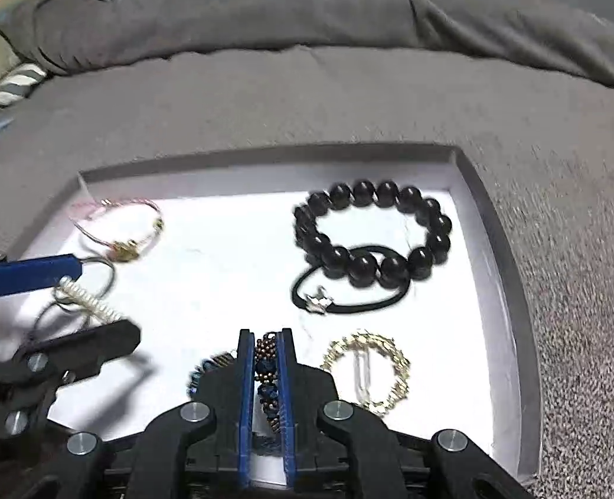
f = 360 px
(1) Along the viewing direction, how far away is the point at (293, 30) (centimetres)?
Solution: 52.5cm
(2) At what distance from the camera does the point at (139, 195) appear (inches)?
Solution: 10.2in
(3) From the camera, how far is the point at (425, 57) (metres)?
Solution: 0.448m
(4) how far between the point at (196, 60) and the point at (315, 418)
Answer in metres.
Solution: 0.623m
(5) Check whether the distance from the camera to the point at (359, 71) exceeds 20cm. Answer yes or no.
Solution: Yes
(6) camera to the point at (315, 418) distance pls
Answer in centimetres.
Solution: 8.1cm
